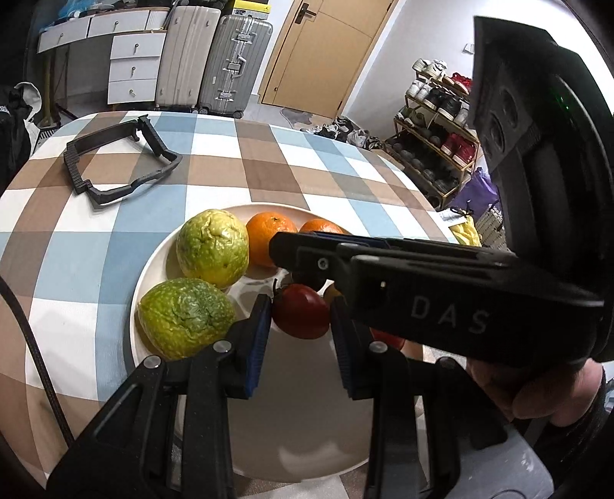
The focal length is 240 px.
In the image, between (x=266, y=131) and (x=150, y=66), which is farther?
(x=150, y=66)

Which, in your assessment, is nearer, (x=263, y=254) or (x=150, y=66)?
(x=263, y=254)

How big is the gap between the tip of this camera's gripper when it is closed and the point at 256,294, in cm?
6.6

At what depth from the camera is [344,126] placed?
2495 mm

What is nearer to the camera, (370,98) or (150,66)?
(150,66)

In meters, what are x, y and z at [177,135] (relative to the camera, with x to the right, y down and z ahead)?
(-0.199, -0.171, 0.317)

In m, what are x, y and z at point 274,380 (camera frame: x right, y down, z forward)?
(-0.018, 0.096, 0.143)

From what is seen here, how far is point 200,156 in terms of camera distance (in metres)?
0.297

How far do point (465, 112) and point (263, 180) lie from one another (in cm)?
184.5

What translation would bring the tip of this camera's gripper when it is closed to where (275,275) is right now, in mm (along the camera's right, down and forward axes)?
(-22, -5, 74)

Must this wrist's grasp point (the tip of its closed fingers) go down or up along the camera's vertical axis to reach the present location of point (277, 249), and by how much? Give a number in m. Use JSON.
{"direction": "up", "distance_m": 0.030}

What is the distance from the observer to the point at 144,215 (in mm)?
199

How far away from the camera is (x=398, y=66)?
2114mm

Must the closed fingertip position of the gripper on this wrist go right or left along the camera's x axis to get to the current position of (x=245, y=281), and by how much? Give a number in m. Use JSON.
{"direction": "left", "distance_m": 0.045}

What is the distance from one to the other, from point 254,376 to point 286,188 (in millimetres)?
270

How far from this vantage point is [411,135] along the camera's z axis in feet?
6.112

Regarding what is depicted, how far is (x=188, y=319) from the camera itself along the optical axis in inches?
4.16

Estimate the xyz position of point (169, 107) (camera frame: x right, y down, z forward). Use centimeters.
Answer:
(-99.1, -100.4, 135.9)

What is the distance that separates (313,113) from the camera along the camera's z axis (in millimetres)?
2803

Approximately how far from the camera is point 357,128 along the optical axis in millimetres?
2582

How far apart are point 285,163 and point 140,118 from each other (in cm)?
24.3

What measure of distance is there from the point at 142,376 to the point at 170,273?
11.2 cm

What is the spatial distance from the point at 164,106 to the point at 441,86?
219.7cm

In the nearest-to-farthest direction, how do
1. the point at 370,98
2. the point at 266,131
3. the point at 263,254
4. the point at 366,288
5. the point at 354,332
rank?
1. the point at 366,288
2. the point at 354,332
3. the point at 263,254
4. the point at 266,131
5. the point at 370,98

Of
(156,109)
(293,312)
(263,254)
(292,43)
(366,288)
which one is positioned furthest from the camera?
(292,43)

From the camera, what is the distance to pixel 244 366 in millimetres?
69

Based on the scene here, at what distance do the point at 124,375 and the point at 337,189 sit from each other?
35.8 cm
